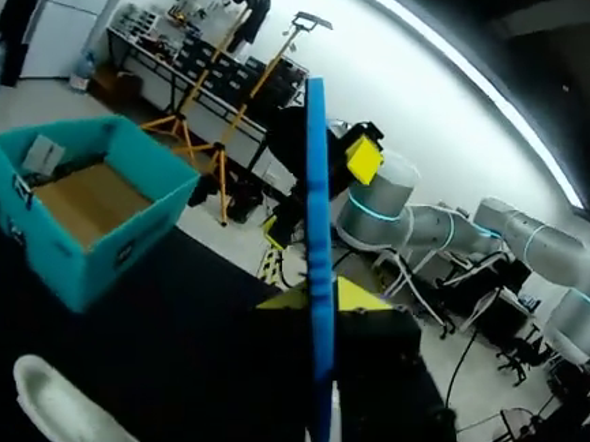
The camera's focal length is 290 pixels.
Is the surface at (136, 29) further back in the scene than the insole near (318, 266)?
Yes.
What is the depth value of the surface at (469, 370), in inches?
95.5 in from the camera.
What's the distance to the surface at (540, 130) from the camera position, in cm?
236.8 cm from the camera.
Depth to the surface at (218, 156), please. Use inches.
Estimated at 93.9 in.
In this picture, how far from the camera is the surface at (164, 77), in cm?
It's about 279.4 cm away.
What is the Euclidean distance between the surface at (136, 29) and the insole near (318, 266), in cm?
roughly 360.2 cm
